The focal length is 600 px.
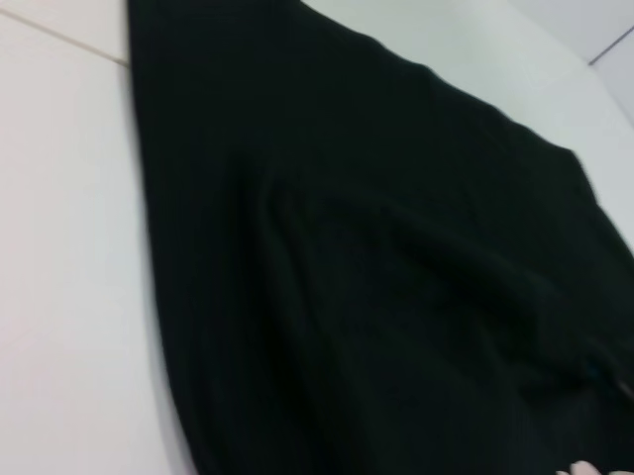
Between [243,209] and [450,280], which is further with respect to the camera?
[450,280]

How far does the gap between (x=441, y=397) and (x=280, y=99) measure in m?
0.198

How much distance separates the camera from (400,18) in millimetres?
601

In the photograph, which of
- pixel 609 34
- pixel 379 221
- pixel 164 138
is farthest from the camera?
pixel 609 34

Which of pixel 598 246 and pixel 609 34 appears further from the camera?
pixel 609 34

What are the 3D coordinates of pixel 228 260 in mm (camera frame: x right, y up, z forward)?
(-36, -9, 265)

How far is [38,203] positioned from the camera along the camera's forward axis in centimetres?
22.6

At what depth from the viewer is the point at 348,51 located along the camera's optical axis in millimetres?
473

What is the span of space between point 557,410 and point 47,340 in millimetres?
301

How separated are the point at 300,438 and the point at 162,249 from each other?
93 millimetres

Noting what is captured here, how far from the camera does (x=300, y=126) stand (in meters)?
0.370

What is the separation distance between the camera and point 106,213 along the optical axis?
24.2 cm

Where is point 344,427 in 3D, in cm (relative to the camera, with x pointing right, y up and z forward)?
(1.4, -7.6, 24.6)

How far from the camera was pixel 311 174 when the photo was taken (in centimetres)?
34.4

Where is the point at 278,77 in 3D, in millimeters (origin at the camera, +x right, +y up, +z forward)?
(-20, 104, 385)

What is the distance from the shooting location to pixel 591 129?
0.834 m

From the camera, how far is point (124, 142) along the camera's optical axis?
27.1 centimetres

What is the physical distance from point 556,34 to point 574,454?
869 mm

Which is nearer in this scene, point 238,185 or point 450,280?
point 238,185

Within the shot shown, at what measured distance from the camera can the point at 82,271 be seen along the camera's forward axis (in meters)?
0.221

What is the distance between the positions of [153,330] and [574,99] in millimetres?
810

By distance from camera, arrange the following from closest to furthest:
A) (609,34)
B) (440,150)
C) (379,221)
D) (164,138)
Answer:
(164,138) → (379,221) → (440,150) → (609,34)

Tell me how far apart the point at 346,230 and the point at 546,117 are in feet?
1.620
